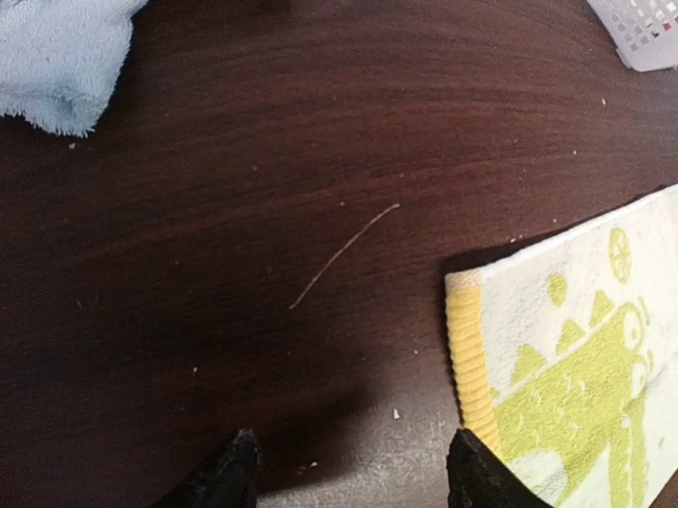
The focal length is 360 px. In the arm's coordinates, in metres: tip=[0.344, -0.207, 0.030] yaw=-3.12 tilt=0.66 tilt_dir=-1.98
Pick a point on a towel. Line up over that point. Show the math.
Towel: at (564, 327)
Going straight down, the gripper lands at: (331, 428)
Offset right in the image ≈ 0.114 m
Offset up in the image ≈ 0.033 m
Image right, in the arm's axes = (cos(yaw), sin(yaw)) = (cos(-3.12), sin(-3.12)) = (-1.000, -0.022)
Image up, in the arm's axes = (-sin(yaw), cos(yaw)) = (0.022, -1.000)
Move = offset right × image right + offset up × image up = 0.114 × (-1.000, -0.022) + 0.033 × (0.022, -1.000) = (-0.113, -0.036) m
Goal = tip + move = (0.344, -0.207) + (-0.113, -0.036) = (0.231, -0.243) m
Length of the move = √((-0.113)² + (-0.036)²) = 0.119 m
Already lined up (within 0.02 m)? 0.119 ≥ 0.02, so no
